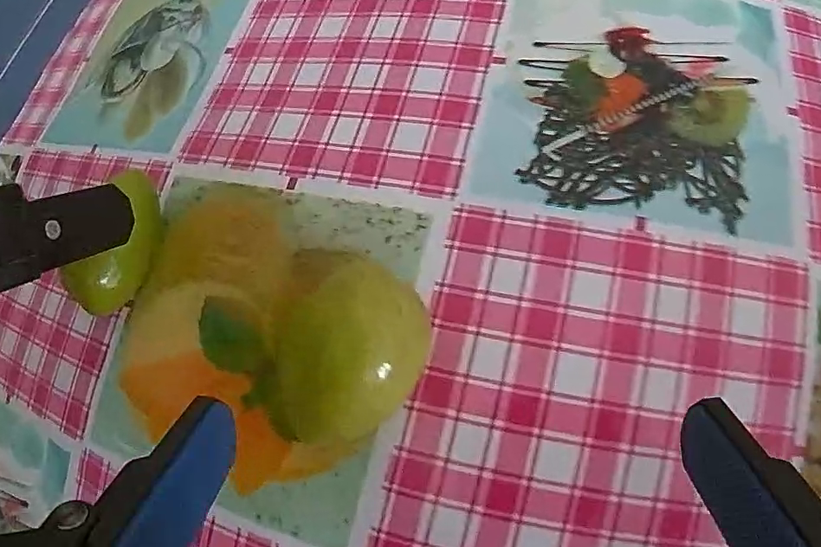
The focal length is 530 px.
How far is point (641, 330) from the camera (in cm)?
15.4
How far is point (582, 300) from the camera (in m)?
0.160
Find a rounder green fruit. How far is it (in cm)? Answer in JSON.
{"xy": [353, 341], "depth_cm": 13.2}
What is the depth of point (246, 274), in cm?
18.1
